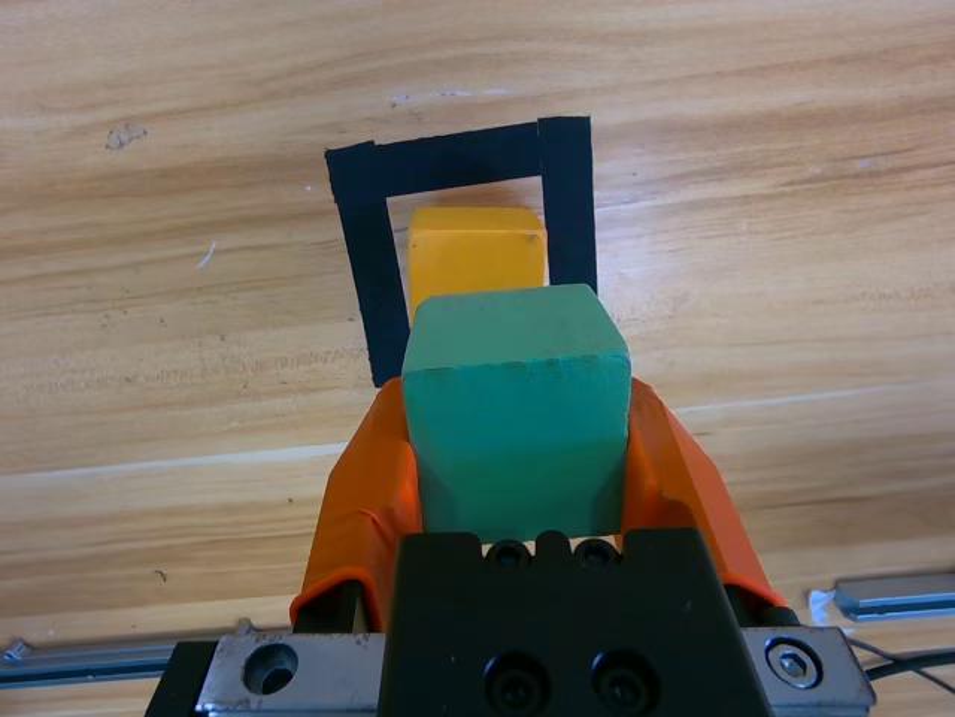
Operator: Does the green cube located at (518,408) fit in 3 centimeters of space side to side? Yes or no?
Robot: No.
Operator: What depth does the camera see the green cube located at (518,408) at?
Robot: 0.109 meters.
